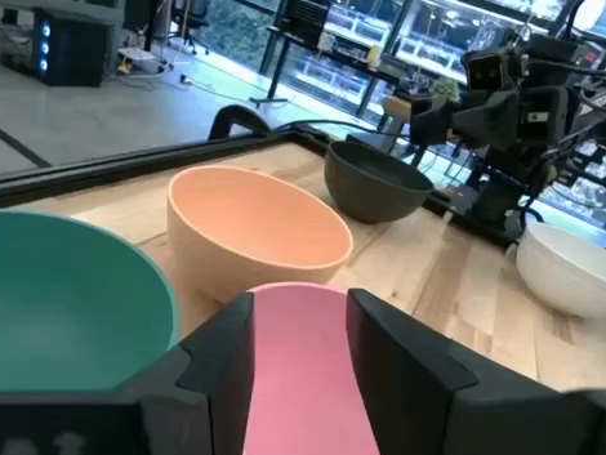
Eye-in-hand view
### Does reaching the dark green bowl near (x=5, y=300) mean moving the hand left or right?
Relative to my fingers, the dark green bowl near (x=5, y=300) is on my left.

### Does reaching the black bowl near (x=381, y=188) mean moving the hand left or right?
Relative to my fingers, the black bowl near (x=381, y=188) is on my right.

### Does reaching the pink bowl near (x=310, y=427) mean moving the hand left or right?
Relative to my fingers, the pink bowl near (x=310, y=427) is on my right.

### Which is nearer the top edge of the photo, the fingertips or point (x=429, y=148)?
Point (x=429, y=148) is nearer the top of the photo than the fingertips.

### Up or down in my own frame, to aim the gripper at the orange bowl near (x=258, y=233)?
For pointing at the orange bowl near (x=258, y=233), the required vertical shift in the end effector's frame is down.

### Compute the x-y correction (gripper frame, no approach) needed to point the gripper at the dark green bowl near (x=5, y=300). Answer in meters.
To center the dark green bowl near (x=5, y=300) on the tool axis, the gripper moves 0.158 meters left and 0.062 meters down.

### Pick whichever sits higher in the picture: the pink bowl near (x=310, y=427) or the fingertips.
The fingertips are higher in the picture.

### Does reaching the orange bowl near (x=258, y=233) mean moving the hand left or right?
Relative to my fingers, the orange bowl near (x=258, y=233) is on my left.

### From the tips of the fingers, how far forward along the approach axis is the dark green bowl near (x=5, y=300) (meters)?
Ignoring sideways offset, the dark green bowl near (x=5, y=300) is ahead of the fingertips along the gripper's pointing direction by 0.116 meters.

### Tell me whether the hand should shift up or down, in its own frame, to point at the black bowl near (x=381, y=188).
To aim directly at the black bowl near (x=381, y=188), the end effector must shift, in its own frame, down.

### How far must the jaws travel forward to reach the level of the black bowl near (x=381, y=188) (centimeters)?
Only counting the approach direction, the black bowl near (x=381, y=188) is forward of the fingertip plane by 40.3 centimeters.

